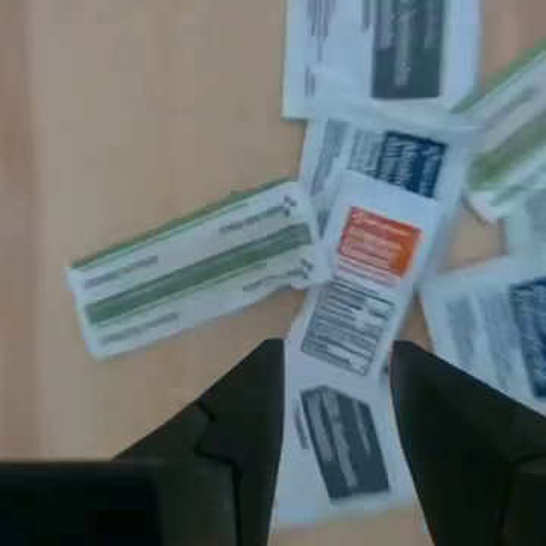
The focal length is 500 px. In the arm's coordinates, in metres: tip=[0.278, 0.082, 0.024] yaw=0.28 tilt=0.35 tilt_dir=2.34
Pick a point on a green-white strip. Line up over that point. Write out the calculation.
Green-white strip: at (216, 267)
Going straight down, the gripper lands at: (348, 330)
Gap right in the image: about -0.041 m
Gap up in the image: about 0.018 m
Image right, in the arm's axes = (cos(yaw), sin(yaw)) = (cos(0.28), sin(0.28)) = (0.961, 0.276)
Image up, in the arm's axes = (-sin(yaw), cos(yaw)) = (-0.276, 0.961)
Move = gap right * image right + gap up * image up = -0.041 * (0.961, 0.276) + 0.018 * (-0.276, 0.961) = (-0.044, 0.006) m
New position = tip + move = (0.278, 0.082) + (-0.044, 0.006) = (0.234, 0.088) m
Distance to move = sqrt((-0.044)^2 + 0.006^2) = 0.044 m
Already lined up (within 0.02 m)? 0.044 >= 0.02, so no
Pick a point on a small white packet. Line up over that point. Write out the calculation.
Small white packet: at (373, 50)
Going straight down, the gripper lands at: (348, 330)
Gap right in the image: about 0.007 m
Gap up in the image: about 0.082 m
Image right, in the arm's axes = (cos(yaw), sin(yaw)) = (cos(0.28), sin(0.28)) = (0.961, 0.276)
Image up, in the arm's axes = (-sin(yaw), cos(yaw)) = (-0.276, 0.961)
Move = gap right * image right + gap up * image up = 0.007 * (0.961, 0.276) + 0.082 * (-0.276, 0.961) = (-0.016, 0.081) m
New position = tip + move = (0.278, 0.082) + (-0.016, 0.081) = (0.262, 0.163) m
Distance to move = sqrt((-0.016)^2 + 0.081^2) = 0.083 m
Already lined up (within 0.02 m)? 0.083 >= 0.02, so no
